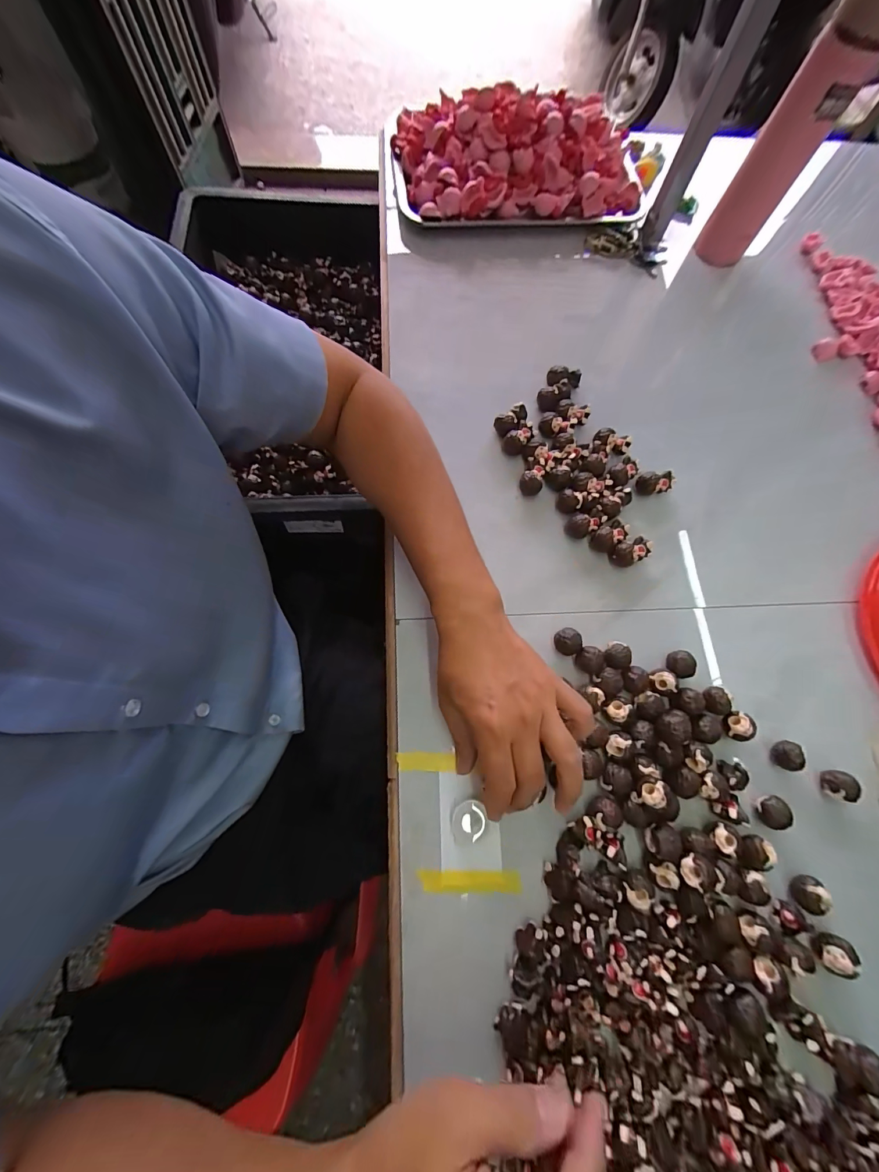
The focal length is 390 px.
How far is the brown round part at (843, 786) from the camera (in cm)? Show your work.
Edges: (818, 778), (861, 792)
Actual size ≈ 4.0 cm
Size in pixels = √((861 − 818)² + (792 − 778)²) = 45 px
Depth = focal length × actual size / size in pixels = 390 × 4.0 / 45 = 34.7 cm
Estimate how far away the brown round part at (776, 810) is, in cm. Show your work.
Edges: (755, 813), (792, 813)
Actual size ≈ 3.2 cm
Size in pixels = 792 − 755 = 37 px
Depth = focal length × actual size / size in pixels = 390 × 3.2 / 37 = 33.7 cm
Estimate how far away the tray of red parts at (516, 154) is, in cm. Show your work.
Edges: (391, 161), (631, 157)
Actual size ≈ 33.7 cm
Size in pixels = √((631 − 391)² + (161 − 157)²) = 240 px
Depth = focal length × actual size / size in pixels = 390 × 33.7 / 240 = 54.8 cm
